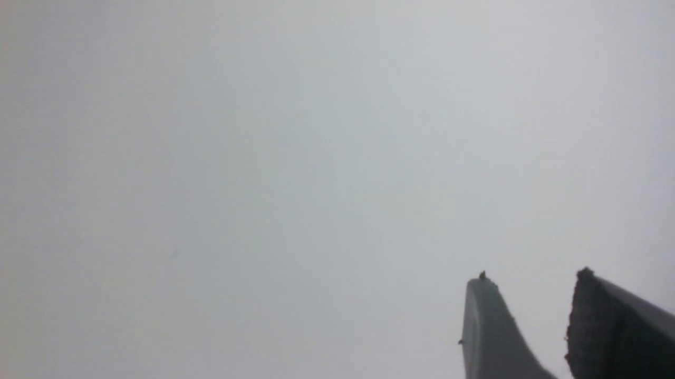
Operator: How far is the point at <272, 184> to the point at <78, 180>? Report lengths in metres.
Robot: Somewhere around 0.148 metres.
Operator: Please compute the straight-line distance between the point at <46, 267> and the point at <109, 90>. Report lengths in metres.
Robot: Just about 0.147 metres.
Operator: Please tell me the depth of the point at <78, 180> as seen from the camera. Report lengths in metres.
Robot: About 0.371 metres.
Operator: Depth estimate for the point at <109, 90>, please. Report lengths in metres.
Robot: I'd estimate 0.366 metres.
Operator: What's the depth to the point at <288, 213>? Report lengths in metres.
Robot: I'd estimate 0.394 metres.
Operator: Give me the depth of the point at <305, 250>. Report lengths in metres.
Robot: 0.399 metres.
Operator: What depth would a depth sensor at the camera report for the point at <46, 267>? Report lengths in metres.
Robot: I'd say 0.375 metres.
